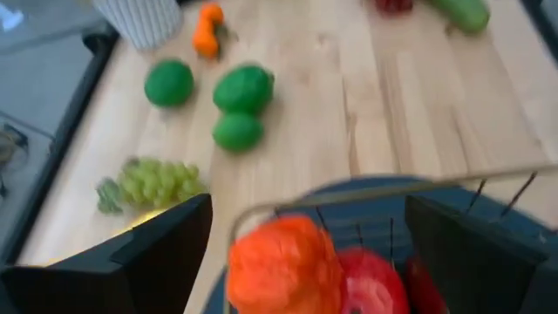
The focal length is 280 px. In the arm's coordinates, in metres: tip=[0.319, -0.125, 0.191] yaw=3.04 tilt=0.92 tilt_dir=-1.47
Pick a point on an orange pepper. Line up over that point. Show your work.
Orange pepper: pixel (283, 265)
Going straight down, the gripper lands at: (330, 256)
Gap right in the image ≈ -0.023 m
Gap up in the image ≈ -0.009 m
Image right, in the arm's axes = (cos(yaw), sin(yaw)) = (cos(3.04), sin(3.04)) = (-0.995, 0.101)
Image up, in the arm's axes = (-sin(yaw), cos(yaw)) = (-0.101, -0.995)
Move = gap right * image right + gap up * image up = -0.023 * (-0.995, 0.101) + (-0.009) * (-0.101, -0.995) = (0.024, 0.007) m
New position = tip + move = (0.319, -0.125) + (0.024, 0.007) = (0.343, -0.118) m
Length of the move = sqrt(0.024^2 + 0.007^2) = 0.025 m
Already lined up (within 0.02 m)? 0.025 >= 0.02, so no
